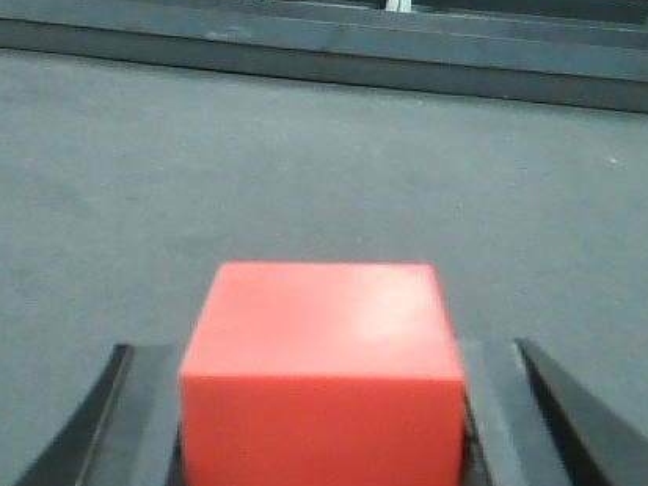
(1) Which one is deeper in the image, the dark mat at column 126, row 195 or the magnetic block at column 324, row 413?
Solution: The dark mat.
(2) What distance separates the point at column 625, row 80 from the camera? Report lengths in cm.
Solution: 92.7 cm.
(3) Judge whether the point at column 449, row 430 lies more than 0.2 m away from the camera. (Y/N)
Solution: N.
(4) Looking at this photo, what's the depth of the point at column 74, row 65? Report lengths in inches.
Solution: 37.7 in.
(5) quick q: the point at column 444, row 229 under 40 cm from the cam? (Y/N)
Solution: N.
